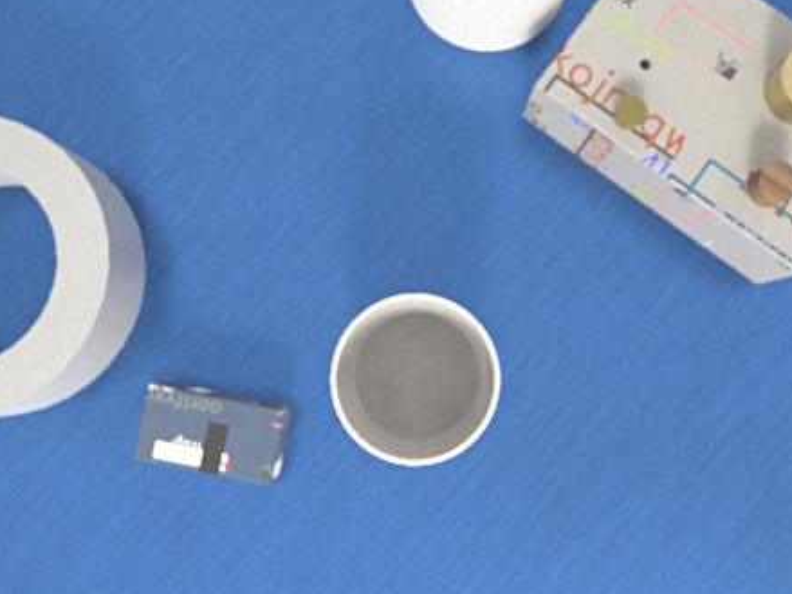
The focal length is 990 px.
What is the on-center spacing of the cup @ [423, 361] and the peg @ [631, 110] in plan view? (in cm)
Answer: approximately 12.5 cm
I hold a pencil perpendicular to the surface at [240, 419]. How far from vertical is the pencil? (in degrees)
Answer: approximately 0°
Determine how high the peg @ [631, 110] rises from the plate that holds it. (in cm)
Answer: approximately 0.7 cm
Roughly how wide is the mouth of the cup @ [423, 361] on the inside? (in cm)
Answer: approximately 5.3 cm
